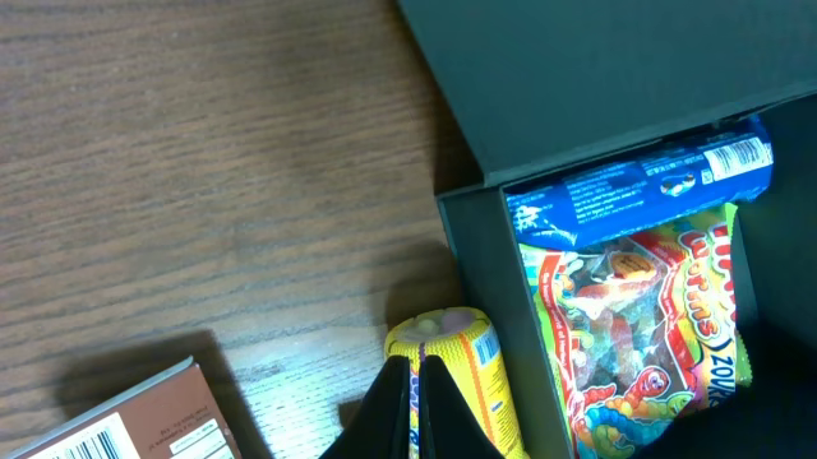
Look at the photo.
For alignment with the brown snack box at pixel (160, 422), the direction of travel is left.
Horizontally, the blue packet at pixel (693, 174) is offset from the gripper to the right.
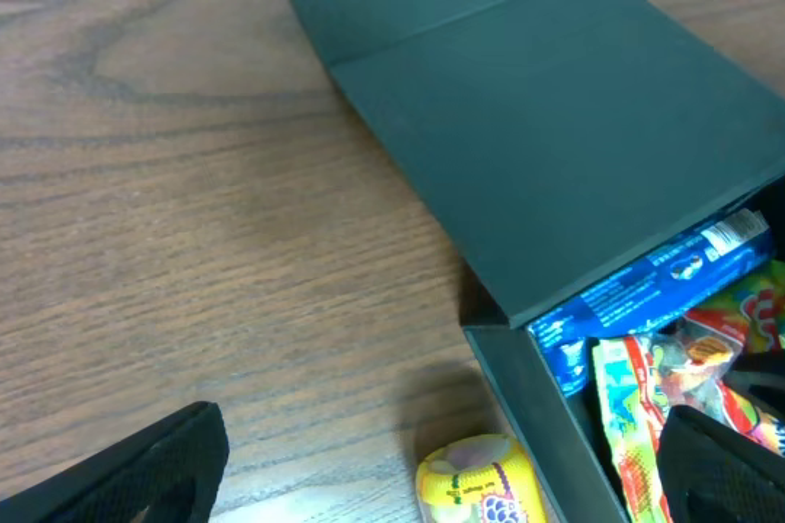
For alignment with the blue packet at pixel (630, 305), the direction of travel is right.
